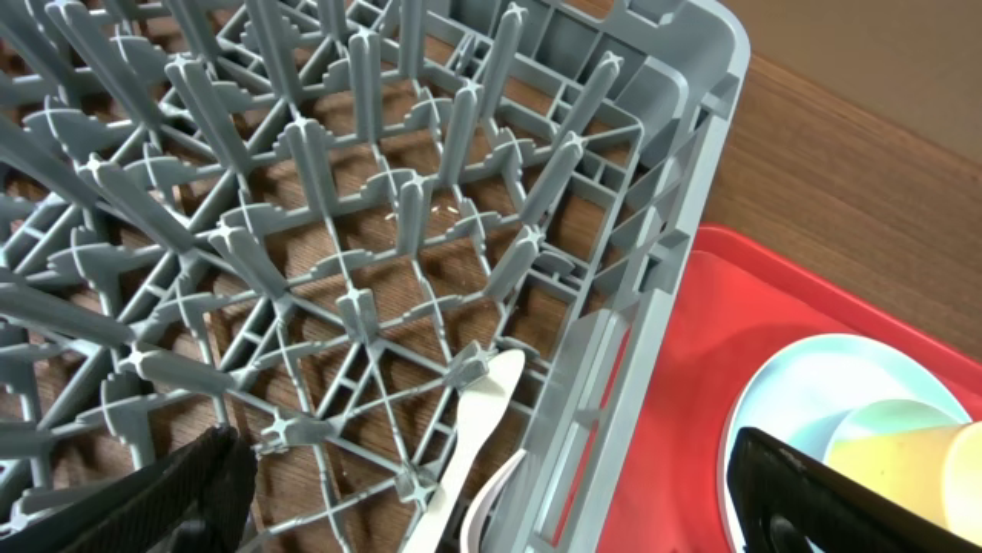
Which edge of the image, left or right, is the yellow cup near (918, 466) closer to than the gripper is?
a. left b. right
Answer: b
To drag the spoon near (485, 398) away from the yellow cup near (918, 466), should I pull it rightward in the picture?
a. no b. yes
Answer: a
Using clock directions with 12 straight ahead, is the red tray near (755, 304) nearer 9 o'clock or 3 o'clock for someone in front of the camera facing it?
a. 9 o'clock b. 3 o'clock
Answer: a
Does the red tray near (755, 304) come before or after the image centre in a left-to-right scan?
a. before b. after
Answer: b
